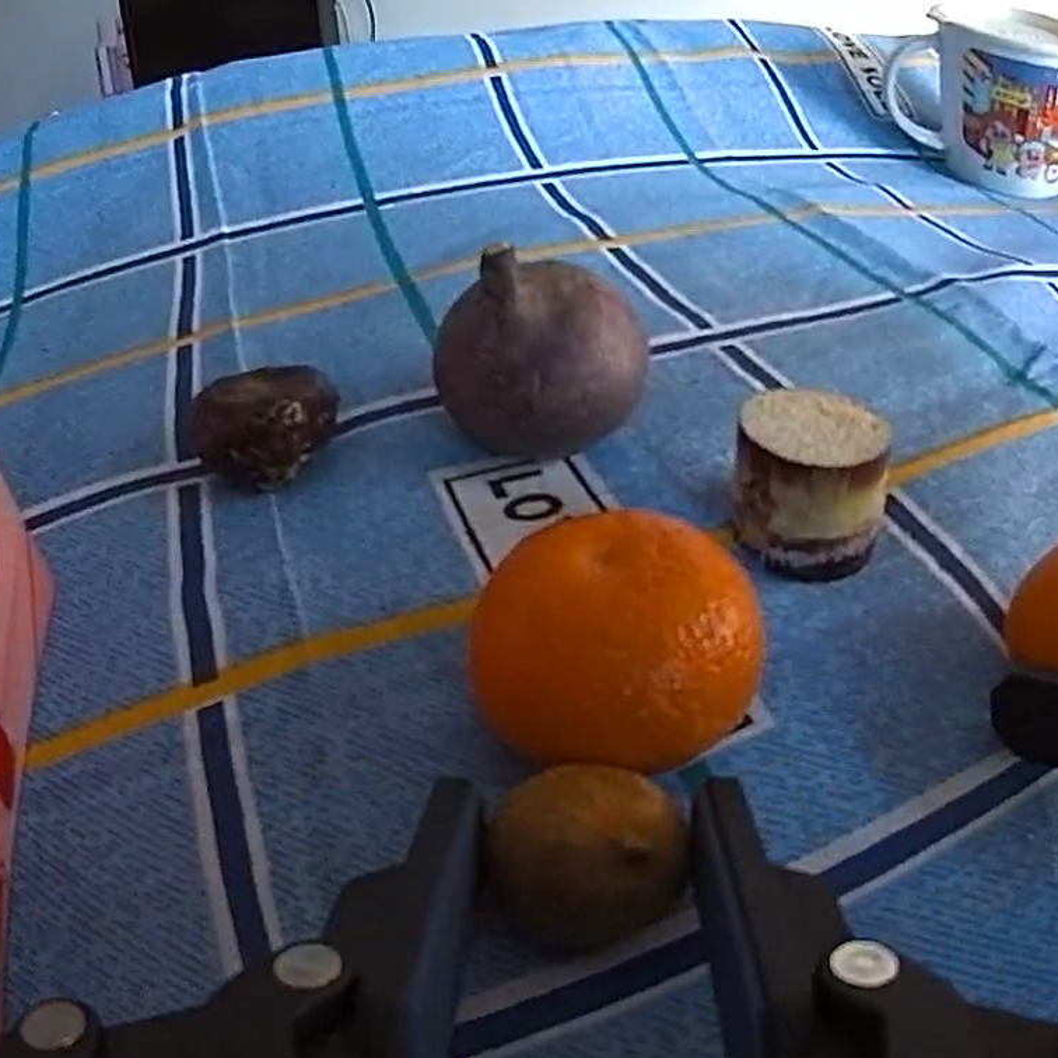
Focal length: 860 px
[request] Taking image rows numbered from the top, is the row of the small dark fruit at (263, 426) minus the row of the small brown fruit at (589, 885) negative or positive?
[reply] negative
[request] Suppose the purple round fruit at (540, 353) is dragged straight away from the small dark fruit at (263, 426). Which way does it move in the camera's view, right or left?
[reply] right
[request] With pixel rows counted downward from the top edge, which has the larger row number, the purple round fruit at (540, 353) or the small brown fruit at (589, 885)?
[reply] the small brown fruit
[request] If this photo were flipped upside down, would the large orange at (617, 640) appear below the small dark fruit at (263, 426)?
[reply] no
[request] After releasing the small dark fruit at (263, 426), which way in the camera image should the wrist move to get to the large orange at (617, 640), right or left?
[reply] right
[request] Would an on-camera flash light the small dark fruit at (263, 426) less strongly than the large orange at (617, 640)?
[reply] yes
